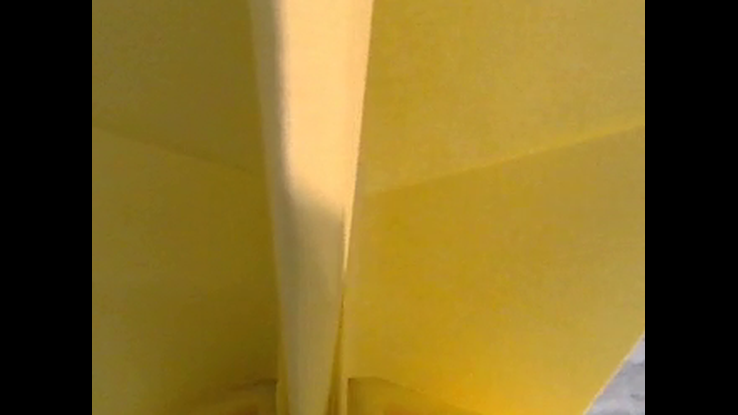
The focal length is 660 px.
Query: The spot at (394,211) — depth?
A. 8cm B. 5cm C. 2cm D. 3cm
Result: A. 8cm
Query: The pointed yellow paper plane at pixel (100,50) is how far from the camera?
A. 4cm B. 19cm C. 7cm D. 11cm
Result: C. 7cm
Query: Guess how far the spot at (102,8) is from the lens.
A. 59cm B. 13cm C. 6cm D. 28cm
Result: C. 6cm
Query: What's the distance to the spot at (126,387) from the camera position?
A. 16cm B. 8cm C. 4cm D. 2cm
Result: B. 8cm
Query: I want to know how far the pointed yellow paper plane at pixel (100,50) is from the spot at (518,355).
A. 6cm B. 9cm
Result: A. 6cm
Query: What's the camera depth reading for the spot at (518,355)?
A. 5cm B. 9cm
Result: B. 9cm
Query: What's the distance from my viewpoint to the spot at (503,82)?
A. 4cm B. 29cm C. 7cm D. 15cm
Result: C. 7cm
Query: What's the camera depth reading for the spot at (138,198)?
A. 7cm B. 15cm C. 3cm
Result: A. 7cm
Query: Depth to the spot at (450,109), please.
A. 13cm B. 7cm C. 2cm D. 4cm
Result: B. 7cm
